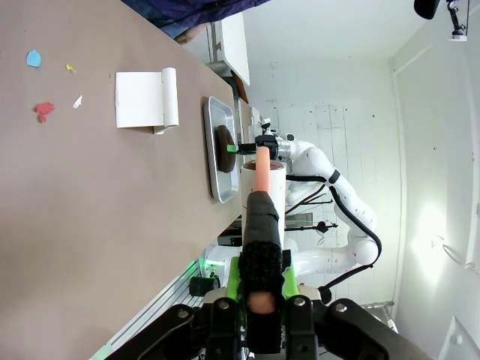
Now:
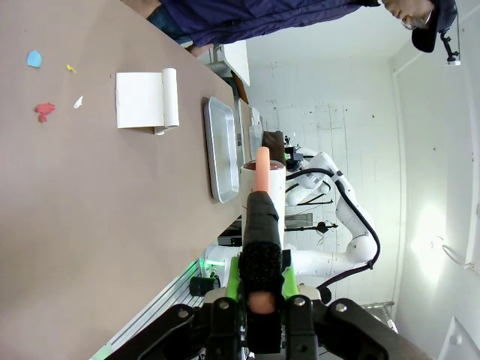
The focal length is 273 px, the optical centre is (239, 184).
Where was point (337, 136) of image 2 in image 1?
[337, 135]
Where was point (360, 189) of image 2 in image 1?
[360, 189]
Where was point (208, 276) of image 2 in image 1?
[207, 276]
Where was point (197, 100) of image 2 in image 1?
[197, 99]
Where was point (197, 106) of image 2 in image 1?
[197, 106]
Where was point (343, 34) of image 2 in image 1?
[343, 33]
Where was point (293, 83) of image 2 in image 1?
[293, 83]
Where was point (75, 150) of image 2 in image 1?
[74, 149]
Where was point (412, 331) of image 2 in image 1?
[412, 331]
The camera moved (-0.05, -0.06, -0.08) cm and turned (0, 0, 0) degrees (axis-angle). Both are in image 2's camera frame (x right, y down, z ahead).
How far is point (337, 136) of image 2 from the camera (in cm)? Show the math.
Same point in image 1: (337, 135)
Lens distortion: too large to triangulate
Estimated depth ≈ 352.5 cm
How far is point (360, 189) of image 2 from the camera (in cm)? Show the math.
Same point in image 1: (360, 189)
Lens distortion: too large to triangulate
Estimated depth ≈ 352.7 cm
